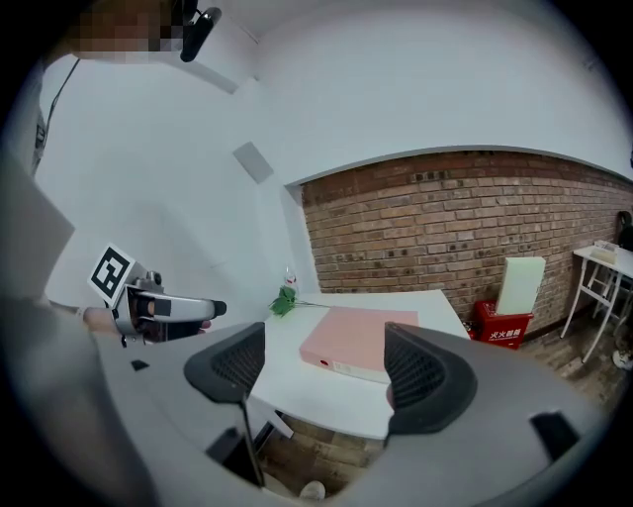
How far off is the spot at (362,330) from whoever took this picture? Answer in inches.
16.7 in from the camera.

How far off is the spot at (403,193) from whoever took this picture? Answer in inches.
29.4 in from the camera.

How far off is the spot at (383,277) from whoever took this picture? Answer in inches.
35.3 in from the camera.

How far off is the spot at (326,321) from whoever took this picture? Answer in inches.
19.9 in from the camera.

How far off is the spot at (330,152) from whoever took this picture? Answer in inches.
27.7 in from the camera.

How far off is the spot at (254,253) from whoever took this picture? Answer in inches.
31.2 in from the camera.

